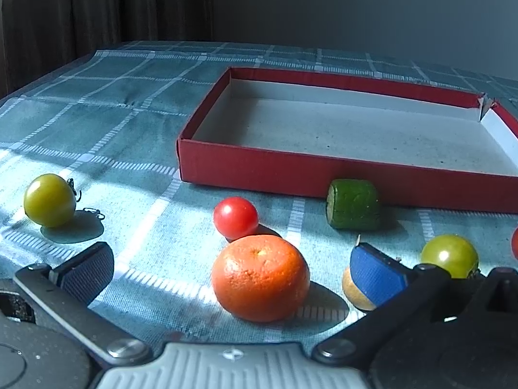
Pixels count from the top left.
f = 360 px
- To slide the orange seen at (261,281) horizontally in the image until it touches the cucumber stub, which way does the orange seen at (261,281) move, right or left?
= right
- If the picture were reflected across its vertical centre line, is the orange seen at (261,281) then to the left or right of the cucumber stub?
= right
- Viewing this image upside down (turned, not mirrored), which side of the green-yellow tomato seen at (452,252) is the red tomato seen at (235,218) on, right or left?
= right
